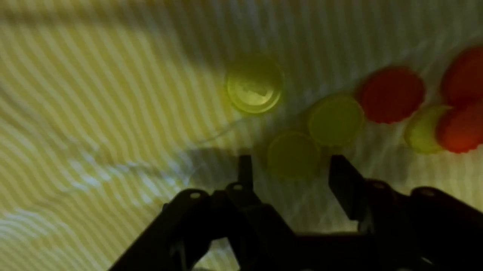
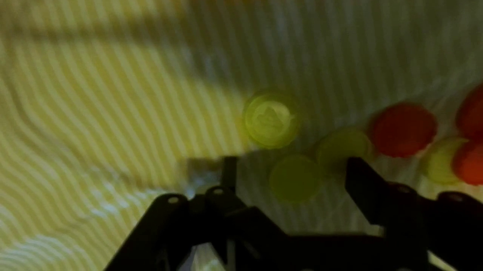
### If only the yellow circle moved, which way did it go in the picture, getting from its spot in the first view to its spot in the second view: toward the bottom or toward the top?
toward the bottom

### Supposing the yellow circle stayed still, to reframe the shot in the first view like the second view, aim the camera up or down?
up

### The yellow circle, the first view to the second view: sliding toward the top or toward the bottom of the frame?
toward the bottom

